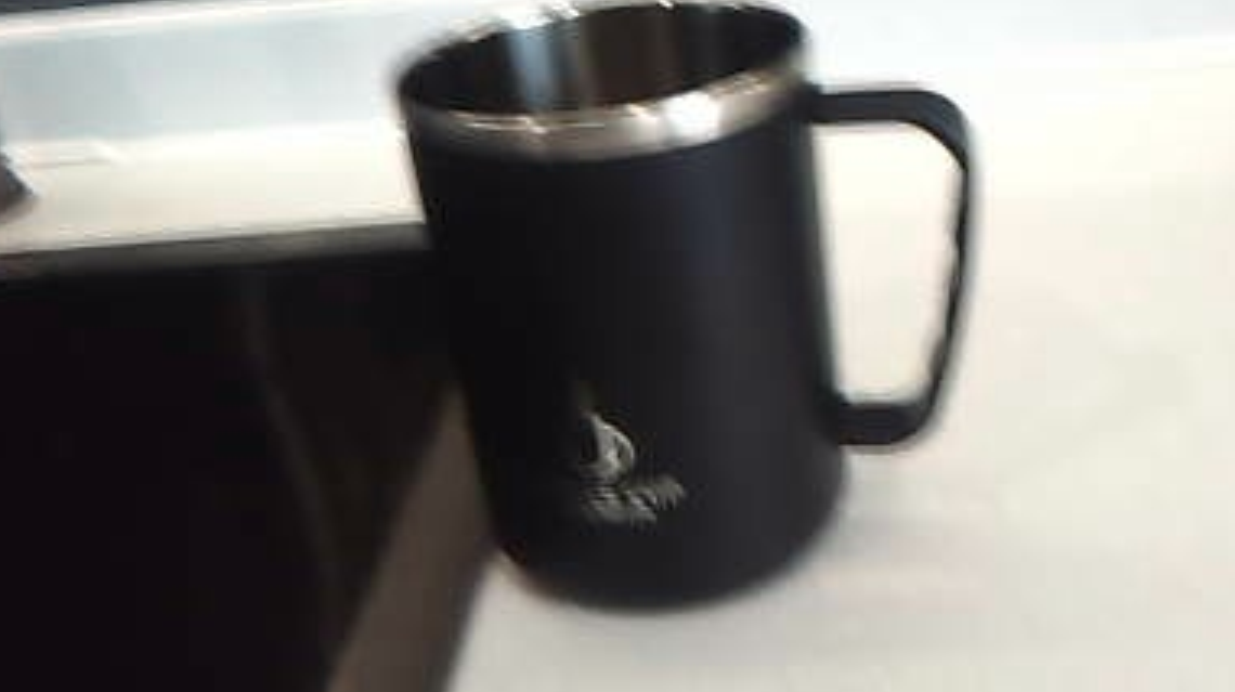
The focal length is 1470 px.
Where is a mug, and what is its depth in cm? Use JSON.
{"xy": [632, 300], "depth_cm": 27.3}
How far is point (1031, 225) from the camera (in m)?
0.470
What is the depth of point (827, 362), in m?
0.310
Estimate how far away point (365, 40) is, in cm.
59.4
